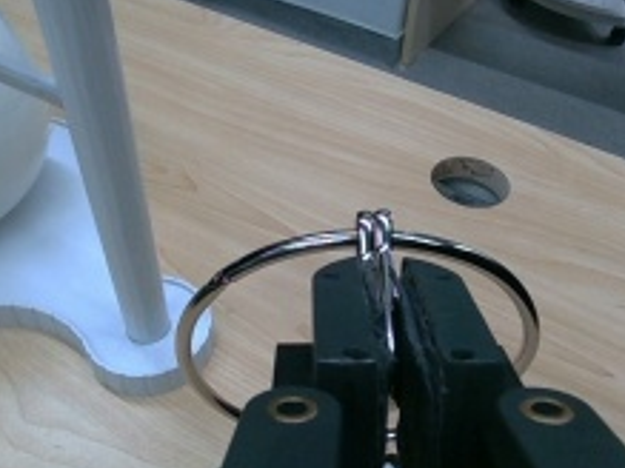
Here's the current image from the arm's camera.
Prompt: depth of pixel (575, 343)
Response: 11.9 inches

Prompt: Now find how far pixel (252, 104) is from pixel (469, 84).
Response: 48.8 inches

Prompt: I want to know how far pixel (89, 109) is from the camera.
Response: 7.5 inches

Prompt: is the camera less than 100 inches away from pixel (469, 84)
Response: Yes

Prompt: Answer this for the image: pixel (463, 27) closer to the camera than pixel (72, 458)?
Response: No

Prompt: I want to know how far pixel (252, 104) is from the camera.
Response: 17.3 inches

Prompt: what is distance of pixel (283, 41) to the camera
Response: 19.8 inches

